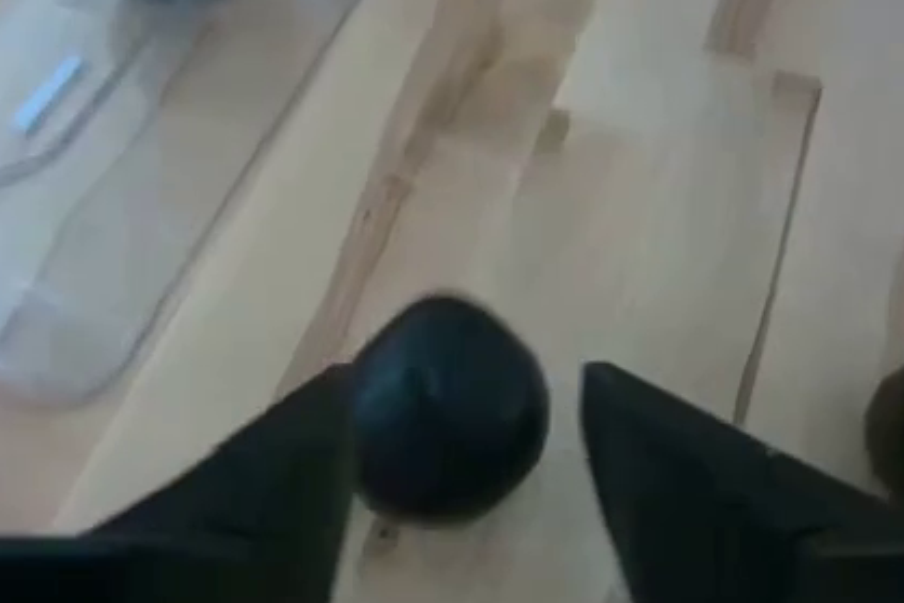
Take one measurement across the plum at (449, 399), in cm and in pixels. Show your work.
True size ≈ 5.3 cm
Edge pixels: (445, 294), (455, 521)
Size in pixels = √((455 − 445)² + (521 − 294)²) = 227 px
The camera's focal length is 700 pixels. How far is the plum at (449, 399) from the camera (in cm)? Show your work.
Distance = focal length × true size ÷ size in pixels = 700 × 5.3 ÷ 227 = 16.3 cm
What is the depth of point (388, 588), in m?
0.188
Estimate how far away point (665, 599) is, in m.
0.081
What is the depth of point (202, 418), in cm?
21.4
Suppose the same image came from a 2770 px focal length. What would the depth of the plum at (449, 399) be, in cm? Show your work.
Distance = focal length × true size ÷ size in pixels = 2770 × 5.3 ÷ 227 = 64.7 cm
